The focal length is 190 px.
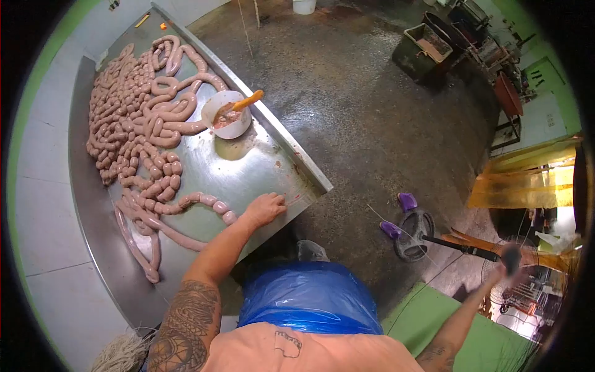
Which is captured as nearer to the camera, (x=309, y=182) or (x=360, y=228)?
(x=309, y=182)

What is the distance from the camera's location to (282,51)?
5.155 feet

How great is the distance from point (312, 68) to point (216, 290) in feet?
6.139

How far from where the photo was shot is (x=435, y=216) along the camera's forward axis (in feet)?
4.630

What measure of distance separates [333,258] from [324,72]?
1675 millimetres

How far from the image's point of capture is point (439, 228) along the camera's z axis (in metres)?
1.378

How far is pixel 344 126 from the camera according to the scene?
1510mm

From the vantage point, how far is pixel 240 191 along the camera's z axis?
62.8 centimetres

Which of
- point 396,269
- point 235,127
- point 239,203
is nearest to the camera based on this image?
point 235,127

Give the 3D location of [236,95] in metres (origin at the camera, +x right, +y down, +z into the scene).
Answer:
(-0.217, -0.336, 0.590)

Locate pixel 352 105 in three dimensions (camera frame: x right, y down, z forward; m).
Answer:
(0.487, -0.755, 1.537)

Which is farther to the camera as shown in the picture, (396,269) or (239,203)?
(396,269)

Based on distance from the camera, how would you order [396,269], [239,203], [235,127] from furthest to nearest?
[396,269]
[239,203]
[235,127]

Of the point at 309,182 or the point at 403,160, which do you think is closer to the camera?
the point at 309,182

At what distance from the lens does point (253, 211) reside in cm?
51.2

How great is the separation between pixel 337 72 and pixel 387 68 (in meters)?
0.654

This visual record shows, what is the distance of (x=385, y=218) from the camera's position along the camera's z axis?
4.713 feet

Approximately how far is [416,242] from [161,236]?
1742 mm

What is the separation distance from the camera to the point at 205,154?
0.641 m

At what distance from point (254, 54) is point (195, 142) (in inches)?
59.62

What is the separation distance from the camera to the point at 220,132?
0.579 metres

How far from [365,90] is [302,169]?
1427 millimetres

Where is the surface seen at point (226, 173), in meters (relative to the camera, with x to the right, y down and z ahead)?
(-0.251, -0.059, 0.637)
